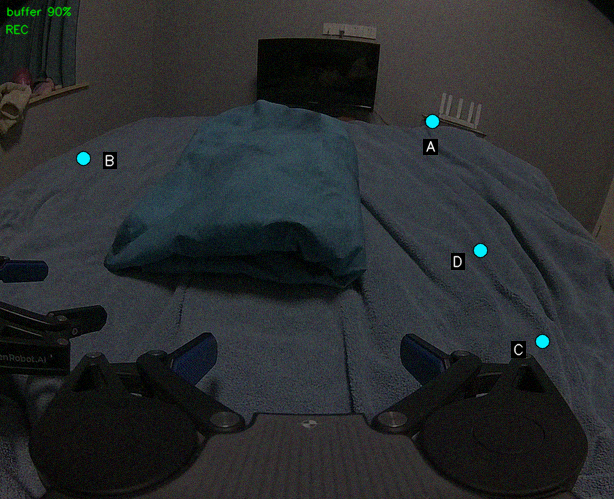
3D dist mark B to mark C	1071 millimetres.
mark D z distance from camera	316 millimetres.
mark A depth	1644 millimetres.
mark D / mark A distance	1747 millimetres.
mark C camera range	205 millimetres.
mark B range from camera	600 millimetres.
